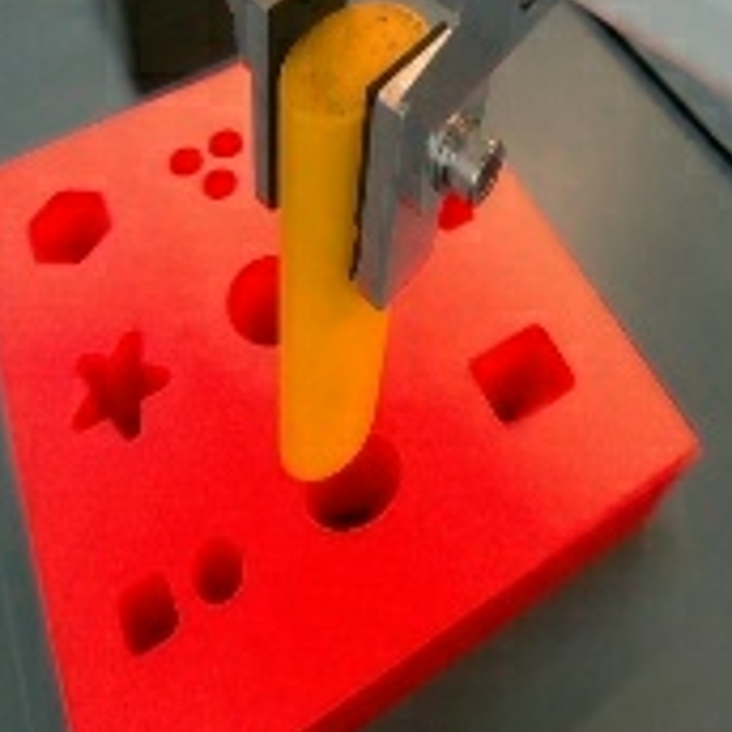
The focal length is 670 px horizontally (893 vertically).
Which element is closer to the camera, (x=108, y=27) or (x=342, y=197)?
(x=342, y=197)

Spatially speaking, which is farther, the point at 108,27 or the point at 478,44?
the point at 108,27

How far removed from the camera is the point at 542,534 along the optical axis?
23.6 cm

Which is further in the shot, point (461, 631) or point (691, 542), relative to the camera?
point (691, 542)

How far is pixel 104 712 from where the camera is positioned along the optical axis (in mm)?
198

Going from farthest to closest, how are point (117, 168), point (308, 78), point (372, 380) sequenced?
point (117, 168)
point (372, 380)
point (308, 78)

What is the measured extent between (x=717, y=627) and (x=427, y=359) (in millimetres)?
140

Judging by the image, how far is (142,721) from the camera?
198 mm

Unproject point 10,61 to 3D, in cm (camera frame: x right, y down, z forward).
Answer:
(-22.6, -14.6, 39.9)

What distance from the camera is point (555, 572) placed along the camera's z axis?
0.254 m

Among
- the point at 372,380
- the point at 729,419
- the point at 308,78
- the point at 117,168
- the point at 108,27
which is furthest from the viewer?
the point at 108,27

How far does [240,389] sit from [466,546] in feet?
0.303

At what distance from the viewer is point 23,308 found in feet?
0.847

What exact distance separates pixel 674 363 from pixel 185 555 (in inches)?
9.45

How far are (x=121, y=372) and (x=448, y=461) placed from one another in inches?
5.14

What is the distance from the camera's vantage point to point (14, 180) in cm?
28.7

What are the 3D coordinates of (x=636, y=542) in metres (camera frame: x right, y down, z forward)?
(0.112, 0.055, 0.291)

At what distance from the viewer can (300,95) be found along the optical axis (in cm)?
12.1

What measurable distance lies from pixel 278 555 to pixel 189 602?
0.103 feet

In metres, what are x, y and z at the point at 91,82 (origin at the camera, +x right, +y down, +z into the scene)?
(-0.170, -0.132, 0.395)

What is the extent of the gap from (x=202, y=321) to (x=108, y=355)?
3.8 centimetres

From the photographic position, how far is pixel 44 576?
0.700 ft

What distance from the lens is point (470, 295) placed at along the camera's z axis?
278 mm
